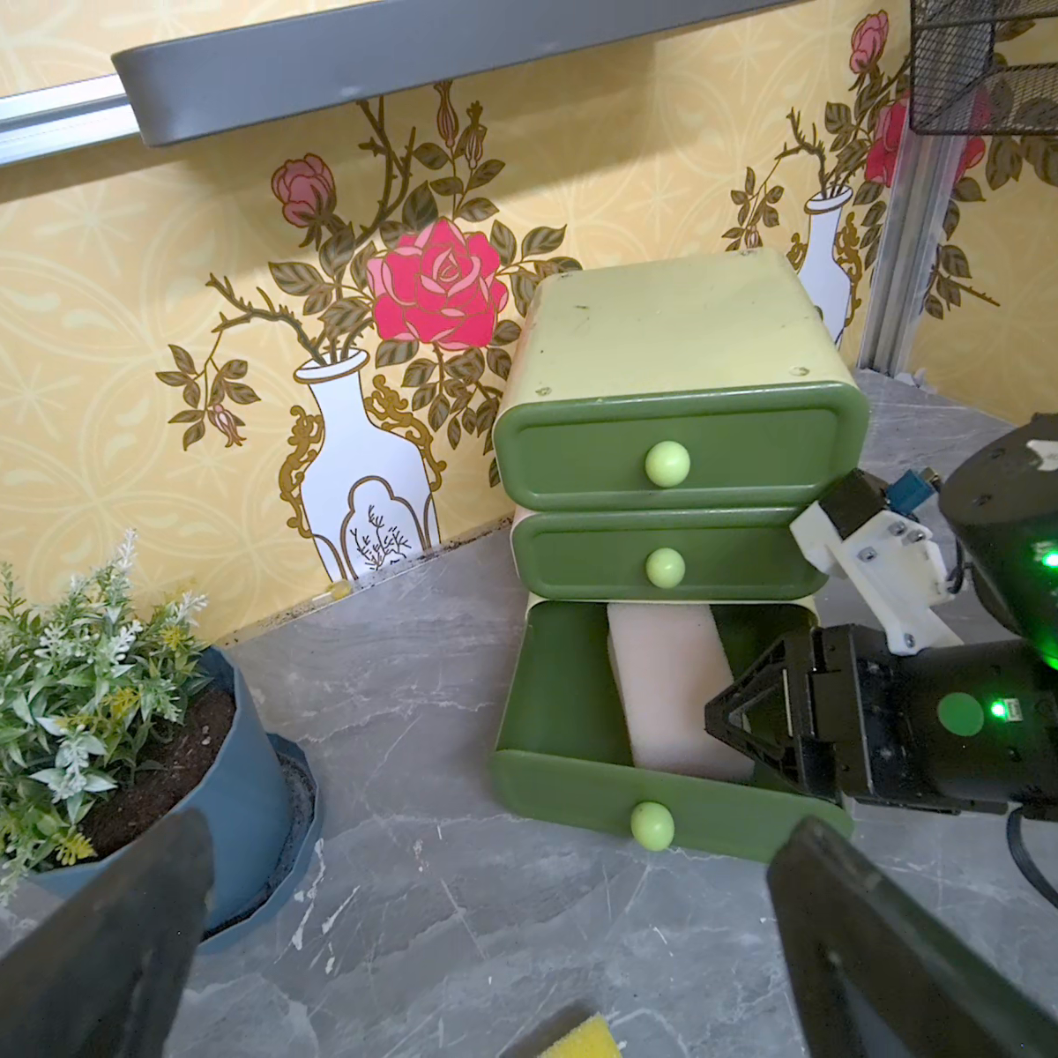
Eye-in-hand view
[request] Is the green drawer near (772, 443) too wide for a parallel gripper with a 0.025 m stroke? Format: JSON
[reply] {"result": true}
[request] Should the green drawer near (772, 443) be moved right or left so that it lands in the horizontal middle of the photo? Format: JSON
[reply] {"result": "left"}
